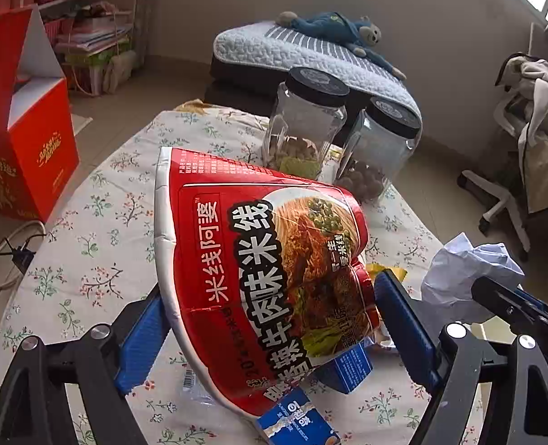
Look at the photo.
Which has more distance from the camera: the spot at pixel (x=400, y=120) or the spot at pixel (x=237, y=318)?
The spot at pixel (x=400, y=120), it's more distant.
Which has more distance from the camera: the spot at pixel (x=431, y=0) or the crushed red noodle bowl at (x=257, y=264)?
The spot at pixel (x=431, y=0), it's more distant.
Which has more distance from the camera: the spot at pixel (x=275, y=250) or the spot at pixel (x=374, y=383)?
The spot at pixel (x=374, y=383), it's more distant.
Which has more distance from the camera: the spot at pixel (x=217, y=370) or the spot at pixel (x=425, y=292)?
The spot at pixel (x=425, y=292), it's more distant.
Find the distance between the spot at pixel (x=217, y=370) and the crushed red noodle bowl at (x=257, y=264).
Roughly 4.5cm in a straight line.
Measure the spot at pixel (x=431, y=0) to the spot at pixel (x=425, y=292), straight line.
~127.8cm
